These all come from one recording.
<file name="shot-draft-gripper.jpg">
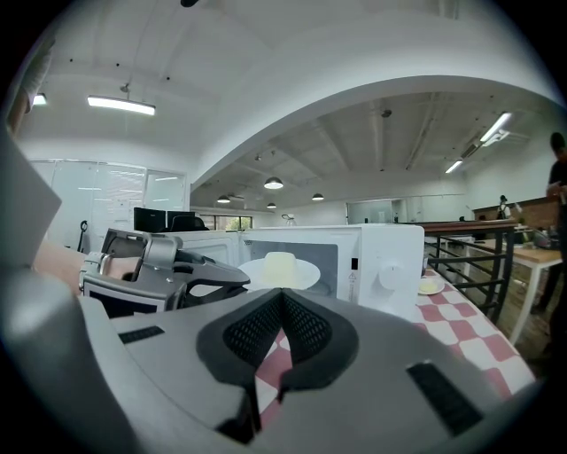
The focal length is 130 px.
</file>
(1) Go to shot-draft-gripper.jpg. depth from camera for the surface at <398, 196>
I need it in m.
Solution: 3.70
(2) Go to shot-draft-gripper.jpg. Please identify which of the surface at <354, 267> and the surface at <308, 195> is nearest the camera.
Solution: surface at <354, 267>
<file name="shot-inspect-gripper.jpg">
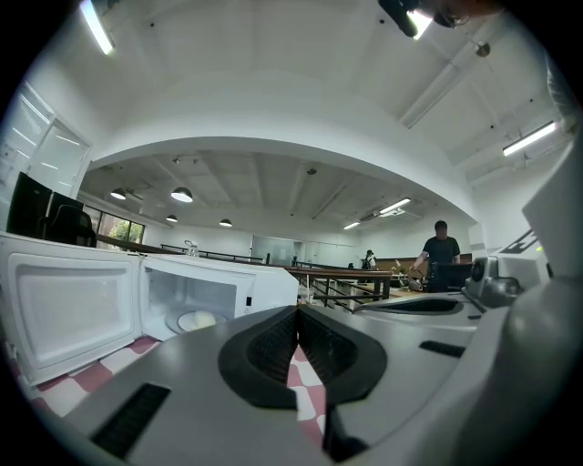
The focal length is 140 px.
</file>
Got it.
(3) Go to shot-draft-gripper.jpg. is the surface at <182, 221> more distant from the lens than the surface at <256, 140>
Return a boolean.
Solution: false
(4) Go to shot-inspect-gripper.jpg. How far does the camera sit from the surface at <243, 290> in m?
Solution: 0.30
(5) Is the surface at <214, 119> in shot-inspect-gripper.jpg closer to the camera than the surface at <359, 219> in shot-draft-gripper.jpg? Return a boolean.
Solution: true
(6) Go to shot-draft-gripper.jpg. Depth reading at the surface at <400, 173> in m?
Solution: 3.59
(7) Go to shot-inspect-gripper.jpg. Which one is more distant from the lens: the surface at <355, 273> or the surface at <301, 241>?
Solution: surface at <301, 241>
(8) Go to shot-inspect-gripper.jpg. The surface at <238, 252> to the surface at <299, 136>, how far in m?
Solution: 4.05
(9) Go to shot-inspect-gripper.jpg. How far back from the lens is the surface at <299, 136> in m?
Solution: 1.20
